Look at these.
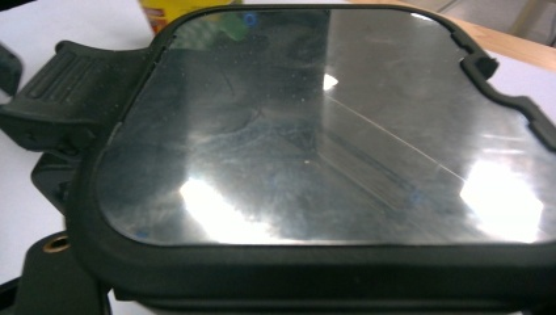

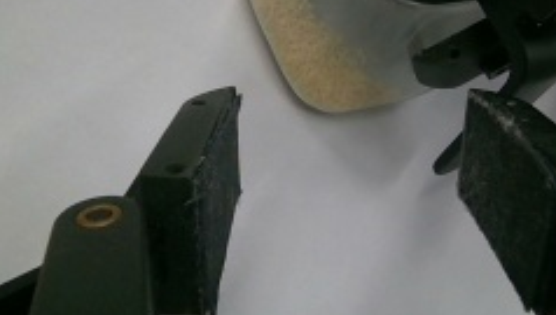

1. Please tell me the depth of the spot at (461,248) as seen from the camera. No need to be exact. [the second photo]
It's roughly 18 cm from the lens.
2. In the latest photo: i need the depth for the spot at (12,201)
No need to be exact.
Close to 14 cm.
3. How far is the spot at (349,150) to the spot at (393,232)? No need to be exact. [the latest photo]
It's about 3 cm.
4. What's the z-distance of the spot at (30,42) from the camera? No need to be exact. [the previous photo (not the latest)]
Roughly 32 cm from the viewpoint.
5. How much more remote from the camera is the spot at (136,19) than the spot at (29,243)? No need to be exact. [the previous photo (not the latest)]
Depth difference is 18 cm.
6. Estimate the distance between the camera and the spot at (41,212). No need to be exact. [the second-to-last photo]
17 cm, roughly.
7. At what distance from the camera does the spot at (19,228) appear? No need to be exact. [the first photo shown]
The depth is 17 cm.
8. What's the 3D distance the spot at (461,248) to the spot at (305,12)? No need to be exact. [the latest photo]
It's about 10 cm.
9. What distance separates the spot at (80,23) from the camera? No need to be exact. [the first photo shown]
That's 35 cm.
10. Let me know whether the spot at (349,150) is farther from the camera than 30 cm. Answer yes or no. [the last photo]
No.
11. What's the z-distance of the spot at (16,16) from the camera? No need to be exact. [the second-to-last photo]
Its depth is about 37 cm.
